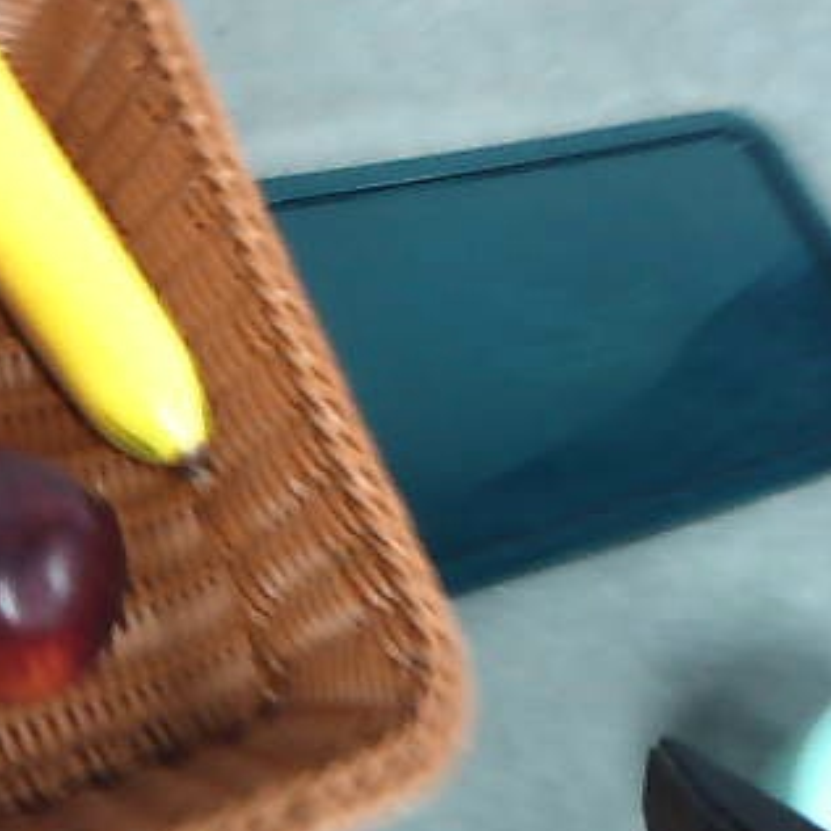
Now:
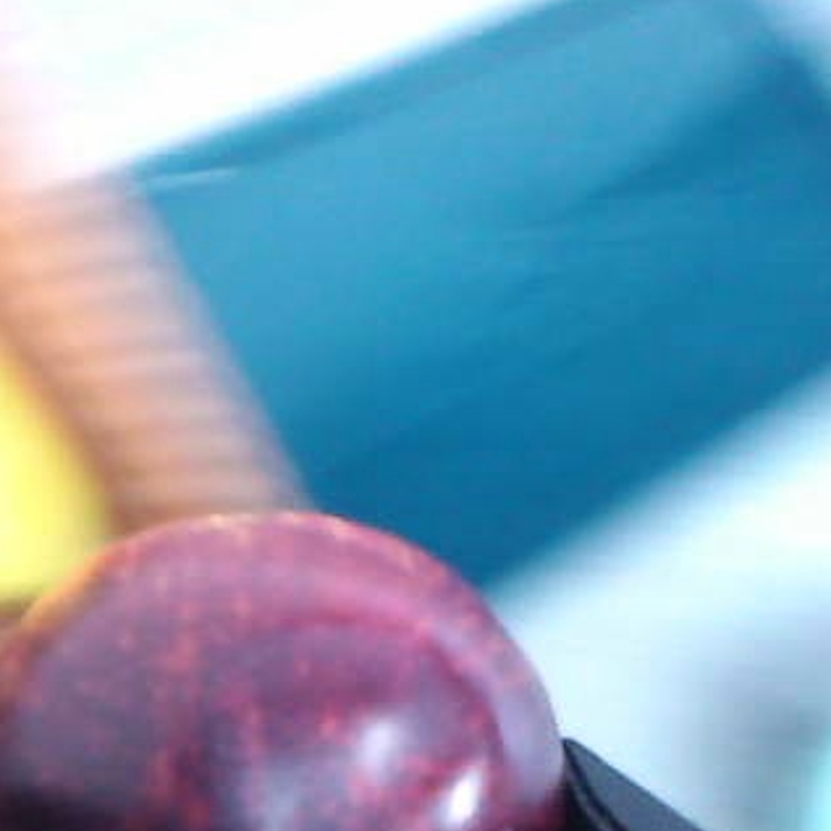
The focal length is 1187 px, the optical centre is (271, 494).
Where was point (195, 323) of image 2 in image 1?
[310, 312]
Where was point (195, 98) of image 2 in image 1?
[334, 148]
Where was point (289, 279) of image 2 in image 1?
[389, 296]
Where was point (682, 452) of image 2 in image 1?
[684, 496]
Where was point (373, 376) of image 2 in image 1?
[445, 383]
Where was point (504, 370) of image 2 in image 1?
[550, 402]
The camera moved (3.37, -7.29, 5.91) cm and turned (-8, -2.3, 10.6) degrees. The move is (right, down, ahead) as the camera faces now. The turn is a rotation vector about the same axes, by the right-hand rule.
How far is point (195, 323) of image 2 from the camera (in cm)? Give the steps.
Match in image 1: (310, 312)
Lens distortion: small
With the camera's turn undone = (310, 312) rotated by (8, 2.3, -10.6) degrees = (309, 129)
Shift in y = 129 − 323 = -194 px
Pixels from centre = 129 − 494 = -365 px
Depth = (focal length × move down − pixels from centre × move ahead) / shift = (1187 × (-7.29) − (-365) × 5.91) / (-194) = (-8653.23 − (-2157.15)) / (-194) = -6496.08 / (-194) = 33.5 cm
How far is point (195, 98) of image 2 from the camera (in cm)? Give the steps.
Match in image 1: (334, 148)
Lens distortion: small
With the camera's turn undone = (334, 148) rotated by (8, 2.3, -10.6) degrees = (302, -51)
Shift in y = -51 − 98 = -149 px
Pixels from centre = -51 − 494 = -545 px
Depth = (focal length × move down − pixels from centre × move ahead) / shift = (1187 × (-7.29) − (-545) × 5.91) / (-149) = (-8653.23 − (-3220.95)) / (-149) = -5432.28 / (-149) = 36.5 cm
